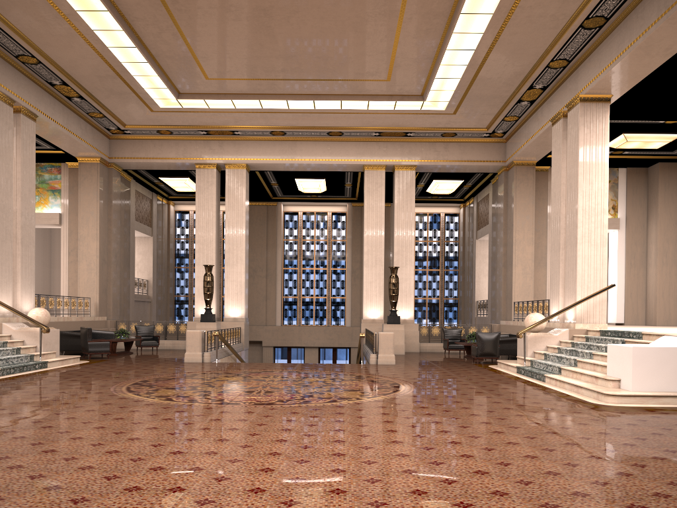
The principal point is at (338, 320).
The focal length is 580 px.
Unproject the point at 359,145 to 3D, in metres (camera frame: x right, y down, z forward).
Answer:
(0.73, -5.95, 19.72)

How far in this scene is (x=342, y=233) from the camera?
27.3 meters

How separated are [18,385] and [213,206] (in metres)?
11.4

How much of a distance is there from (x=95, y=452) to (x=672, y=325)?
19.3m

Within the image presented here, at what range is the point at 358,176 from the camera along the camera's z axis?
2210cm

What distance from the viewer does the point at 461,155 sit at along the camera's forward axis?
19708mm

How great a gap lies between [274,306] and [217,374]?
1480 cm

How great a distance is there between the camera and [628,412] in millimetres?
7639

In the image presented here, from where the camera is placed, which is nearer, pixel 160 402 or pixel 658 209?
pixel 160 402

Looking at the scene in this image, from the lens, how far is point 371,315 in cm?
1995

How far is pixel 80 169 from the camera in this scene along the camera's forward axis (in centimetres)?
1925

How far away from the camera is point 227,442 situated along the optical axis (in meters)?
5.60

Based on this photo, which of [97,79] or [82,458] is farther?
[97,79]

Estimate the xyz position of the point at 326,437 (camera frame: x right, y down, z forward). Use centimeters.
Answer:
(-12, 118, 589)

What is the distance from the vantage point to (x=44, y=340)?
1362cm

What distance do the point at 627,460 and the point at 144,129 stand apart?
18.2m

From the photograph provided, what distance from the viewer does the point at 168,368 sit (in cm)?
1312

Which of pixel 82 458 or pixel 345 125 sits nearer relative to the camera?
pixel 82 458

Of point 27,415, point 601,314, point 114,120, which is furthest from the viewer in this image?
point 114,120

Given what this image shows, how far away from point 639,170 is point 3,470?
21.0m

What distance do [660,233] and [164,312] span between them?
65.5 ft

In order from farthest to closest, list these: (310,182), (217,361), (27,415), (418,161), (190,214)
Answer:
(190,214) > (310,182) > (418,161) > (217,361) > (27,415)

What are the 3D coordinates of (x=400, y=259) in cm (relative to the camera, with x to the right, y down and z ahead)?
(211, -209, 1992)
